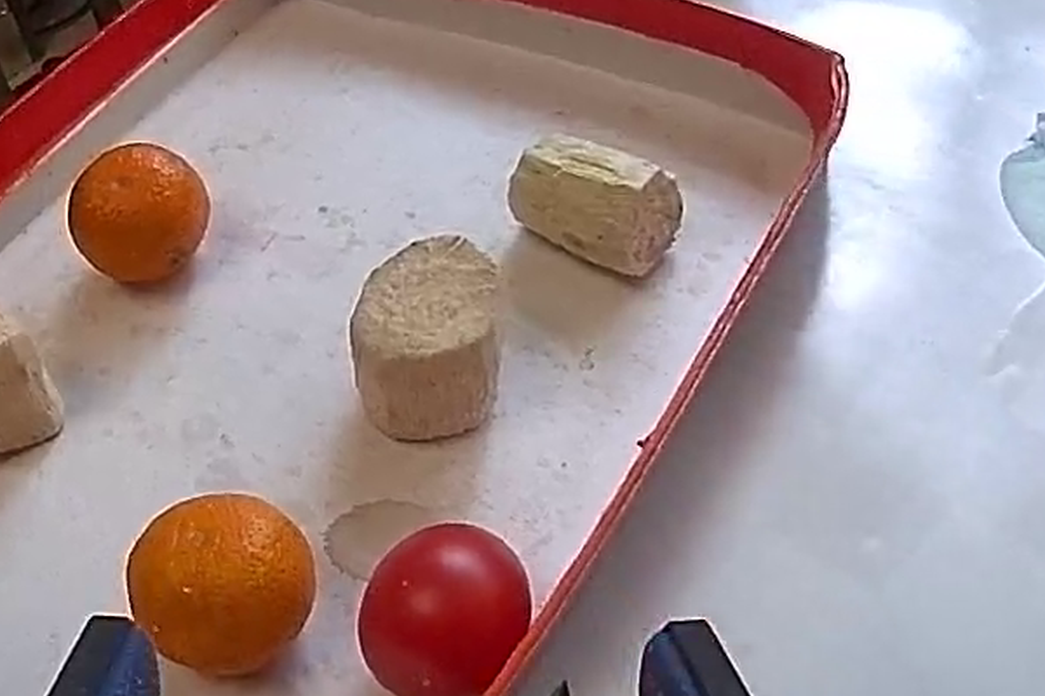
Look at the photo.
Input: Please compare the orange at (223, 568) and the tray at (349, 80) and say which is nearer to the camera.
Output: Closer: the orange
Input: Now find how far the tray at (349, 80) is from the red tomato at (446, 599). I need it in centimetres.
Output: Roughly 19.4 cm in a straight line.
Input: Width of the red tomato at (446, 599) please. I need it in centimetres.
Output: Approximately 2.8 cm.
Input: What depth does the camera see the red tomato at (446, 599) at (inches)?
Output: The depth is 6.9 in.
